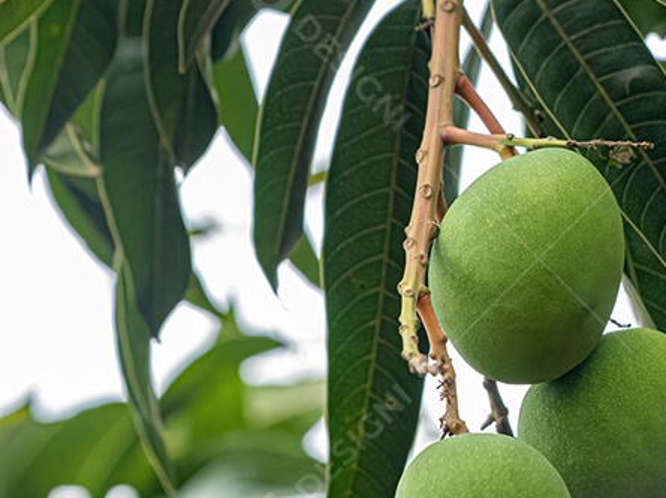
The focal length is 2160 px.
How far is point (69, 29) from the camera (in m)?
0.99
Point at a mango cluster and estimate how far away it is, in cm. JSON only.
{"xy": [573, 397], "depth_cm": 73.3}
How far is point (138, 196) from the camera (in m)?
0.98
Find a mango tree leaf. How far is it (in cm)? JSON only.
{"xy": [368, 280], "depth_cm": 86.6}
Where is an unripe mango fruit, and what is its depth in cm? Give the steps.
Location: (529, 265)
Edge pixels: (496, 379), (564, 148)
Span in pixels = sqrt((564 - 496)^2 + (379 - 148)^2) = 241 px
True span ≈ 7.8 cm
Distance from the camera = focal length * true span / span in pixels = 2160 * 7.8 / 241 = 69.9 cm
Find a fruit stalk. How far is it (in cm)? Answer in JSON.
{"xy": [433, 114], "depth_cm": 71.0}
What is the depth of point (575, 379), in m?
0.74
